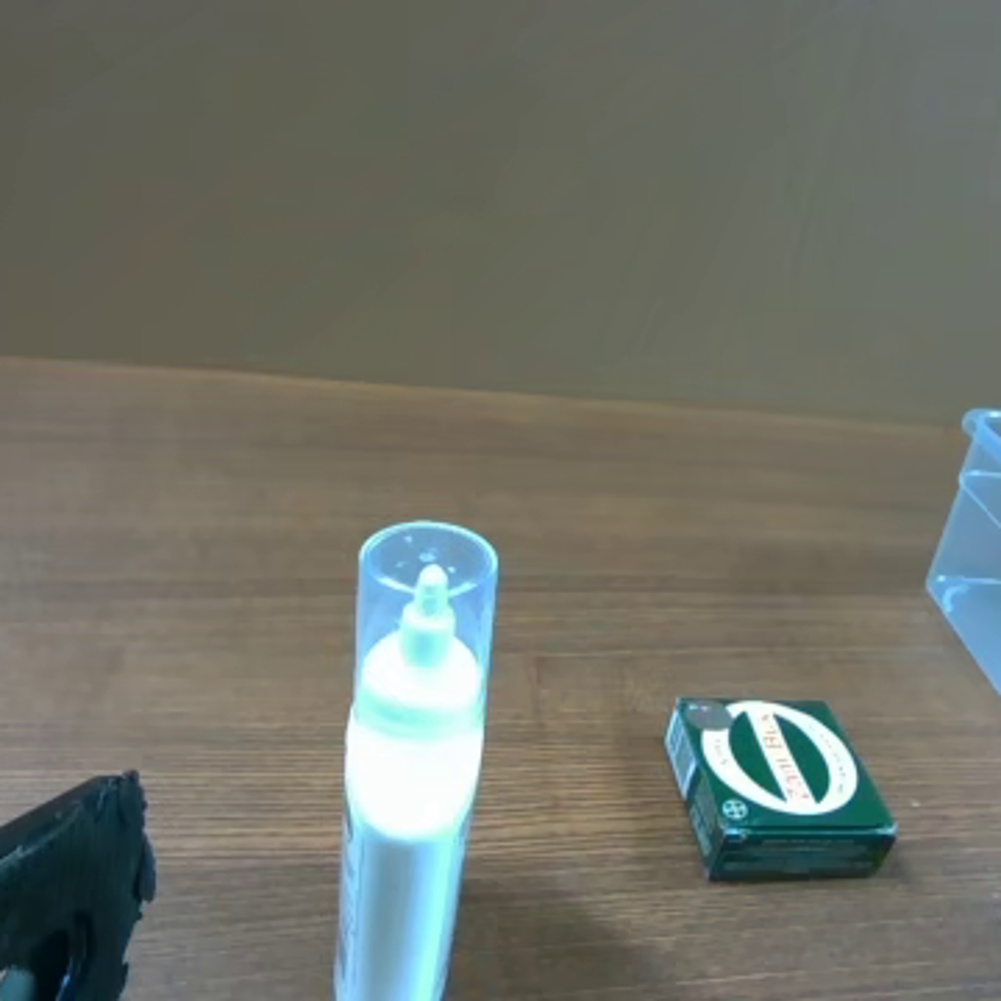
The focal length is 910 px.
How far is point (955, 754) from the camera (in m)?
0.376
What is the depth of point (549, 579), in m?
0.441
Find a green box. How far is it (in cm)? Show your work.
Position in the image: (788, 810)
Opposite edges: (678, 790), (870, 783)
Size in the image = √((870 − 678)² + (790 − 783)²) = 192 px
Real size ≈ 6.7 cm
Depth = focal length × real size / size in the image = 910 × 6.7 / 192 = 31.8 cm
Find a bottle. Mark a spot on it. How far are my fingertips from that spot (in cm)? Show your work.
Where the fingertips would meet: pixel (579, 822), depth ≈ 9.5 cm
Bottle: pixel (404, 863), depth ≈ 18.5 cm
Ahead = object depth − fingertip depth = 18.5 − 9.5 = 9.0 cm
Right of the fingertips ≈ -3.7 cm
Down from the fingertips ≈ 4.0 cm
Total distance = √(ahead² + right² + down²) = √(9.0² + (-3.7)² + 4.0²) = 10.5 cm
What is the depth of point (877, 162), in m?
0.587
